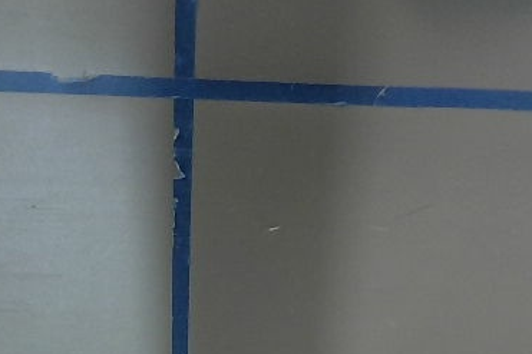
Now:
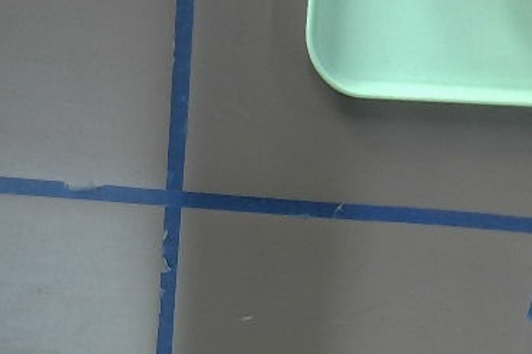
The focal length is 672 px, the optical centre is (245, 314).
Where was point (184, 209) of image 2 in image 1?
[197, 102]
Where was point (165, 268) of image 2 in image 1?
[178, 174]
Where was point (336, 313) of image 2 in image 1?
[375, 218]
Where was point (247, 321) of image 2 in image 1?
[274, 232]
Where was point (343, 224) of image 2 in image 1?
[386, 112]
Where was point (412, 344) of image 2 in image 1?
[461, 250]
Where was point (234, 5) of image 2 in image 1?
out of view
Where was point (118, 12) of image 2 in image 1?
out of view
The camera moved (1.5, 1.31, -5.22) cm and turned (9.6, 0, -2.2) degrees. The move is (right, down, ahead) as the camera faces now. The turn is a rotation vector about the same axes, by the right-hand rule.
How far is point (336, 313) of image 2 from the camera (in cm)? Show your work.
In image 1: (375, 218)
Lens distortion: small
Without the rotation = (375, 218) rotated by (-9.6, 0, 2.2) degrees = (375, 336)
Disparity in x = 375 - 336 = 39 px
Pixels from centre = 375 - 245 = 130 px
Depth = (focal length × move right - pixels from centre × move ahead) / disparity = (672 × 1.5 - 130 × (-5.22)) / 39 = (1008 - (-678.6)) / 39 = 1686.6 / 39 = 43.2 cm
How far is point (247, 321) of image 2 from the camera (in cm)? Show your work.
In image 1: (274, 232)
Lens distortion: small
Without the rotation = (274, 232) rotated by (-9.6, 0, 2.2) degrees = (275, 346)
Disparity in x = 275 - 247 = 28 px
Pixels from centre = 275 - 245 = 30 px
Depth = (focal length × move right - pixels from centre × move ahead) / disparity = (672 × 1.5 - 30 × (-5.22)) / 28 = (1008 - (-156.6)) / 28 = 1164.6 / 28 = 41.6 cm
